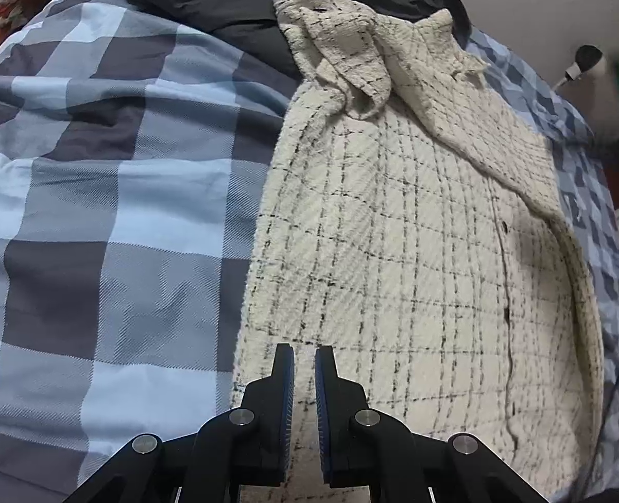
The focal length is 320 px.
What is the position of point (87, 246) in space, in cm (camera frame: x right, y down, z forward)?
(-14.5, -0.5, 17.2)

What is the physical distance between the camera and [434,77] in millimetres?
398

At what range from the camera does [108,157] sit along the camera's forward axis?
200 mm

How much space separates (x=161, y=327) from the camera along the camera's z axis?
0.175 metres

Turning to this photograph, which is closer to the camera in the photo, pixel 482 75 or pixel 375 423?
pixel 375 423

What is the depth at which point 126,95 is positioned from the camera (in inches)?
8.08

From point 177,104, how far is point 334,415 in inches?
9.78

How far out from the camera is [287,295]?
0.188m

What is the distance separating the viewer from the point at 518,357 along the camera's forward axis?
0.255 m

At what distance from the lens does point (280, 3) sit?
0.870 ft

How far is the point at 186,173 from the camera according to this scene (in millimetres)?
206

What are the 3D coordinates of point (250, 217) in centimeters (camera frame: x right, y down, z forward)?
(-4.1, -2.4, 22.0)

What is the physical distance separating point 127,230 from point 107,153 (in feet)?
0.237

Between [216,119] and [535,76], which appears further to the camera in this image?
[535,76]

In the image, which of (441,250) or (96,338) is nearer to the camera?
(96,338)

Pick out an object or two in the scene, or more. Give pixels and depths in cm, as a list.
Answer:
- cream woven jacket (402, 248): 24.5 cm
- smooth matt checked cotton duvet (68, 202): 17.5 cm

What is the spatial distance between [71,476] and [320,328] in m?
0.191

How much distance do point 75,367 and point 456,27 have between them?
78.1 cm
